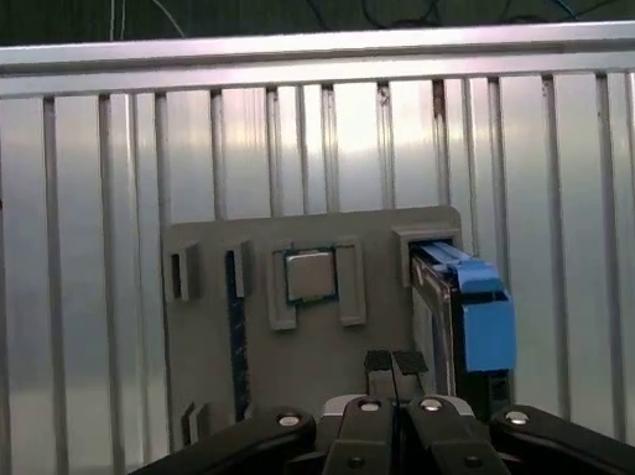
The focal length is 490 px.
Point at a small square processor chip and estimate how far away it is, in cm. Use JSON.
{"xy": [311, 277], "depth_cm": 33.2}
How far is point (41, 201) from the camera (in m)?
0.349
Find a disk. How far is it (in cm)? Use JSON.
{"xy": [474, 317], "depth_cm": 19.1}
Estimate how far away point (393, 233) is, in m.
0.341
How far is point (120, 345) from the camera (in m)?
0.347
